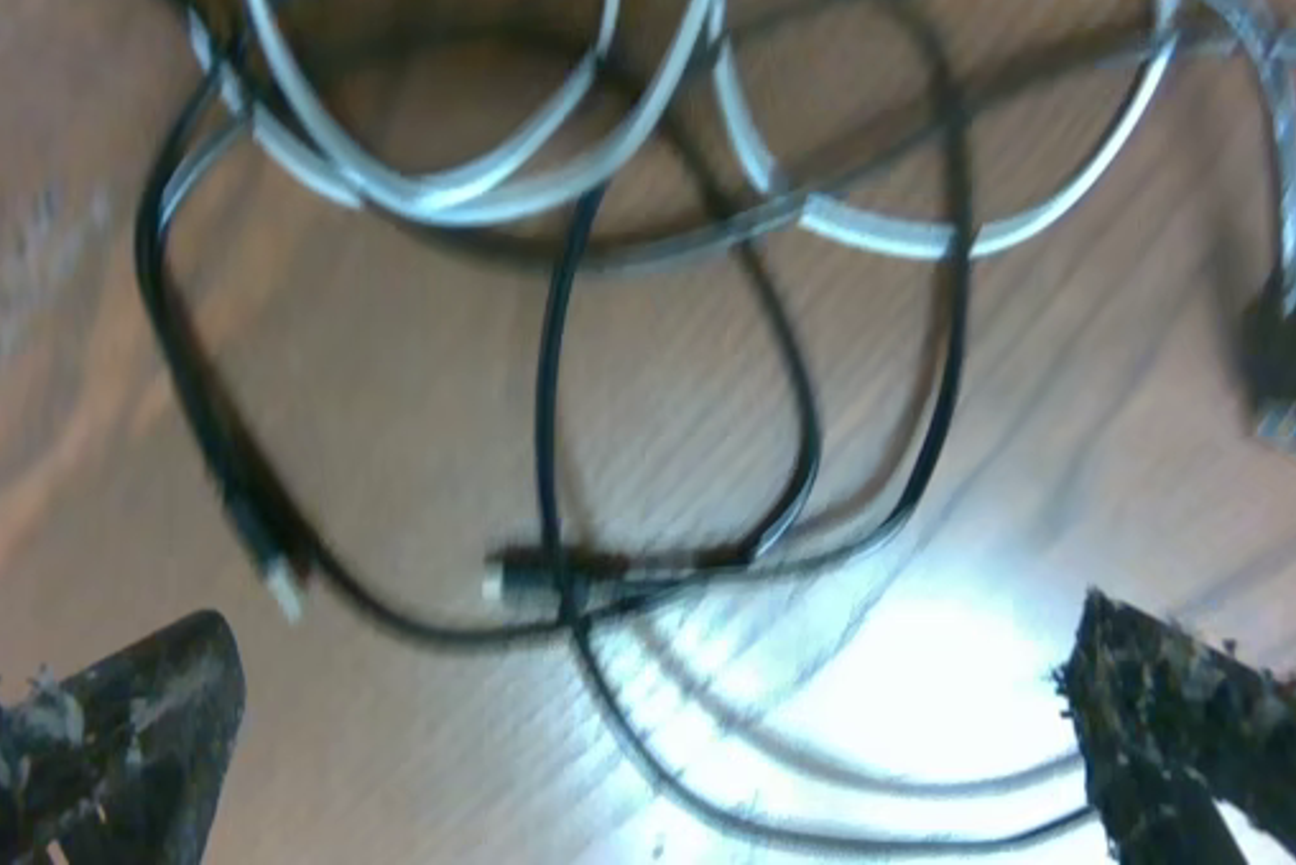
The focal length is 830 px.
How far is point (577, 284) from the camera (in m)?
0.20
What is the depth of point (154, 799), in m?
0.08
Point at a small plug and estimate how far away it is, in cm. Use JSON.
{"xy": [1289, 332], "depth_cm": 19.2}
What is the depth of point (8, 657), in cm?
22.7
